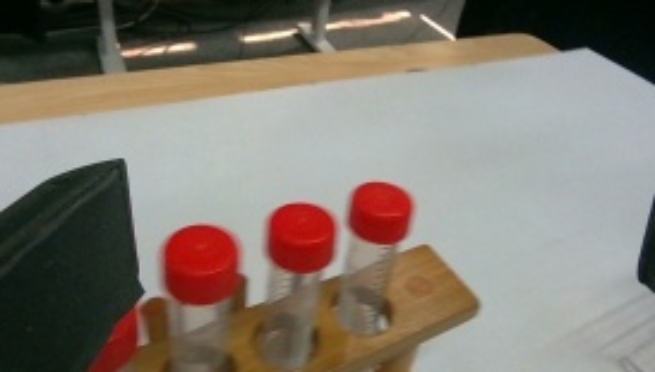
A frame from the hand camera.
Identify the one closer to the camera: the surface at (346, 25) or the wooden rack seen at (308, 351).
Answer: Going with the wooden rack seen at (308, 351).
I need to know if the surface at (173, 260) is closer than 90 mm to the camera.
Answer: no
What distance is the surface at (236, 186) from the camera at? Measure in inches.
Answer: Estimated at 14.3 in.
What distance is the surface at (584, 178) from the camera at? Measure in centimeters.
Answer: Somewhere near 42.7 cm.
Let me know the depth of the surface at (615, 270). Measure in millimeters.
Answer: 347 mm, roughly.
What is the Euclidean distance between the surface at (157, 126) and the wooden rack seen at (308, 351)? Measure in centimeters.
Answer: Straight line: 28.4 cm.
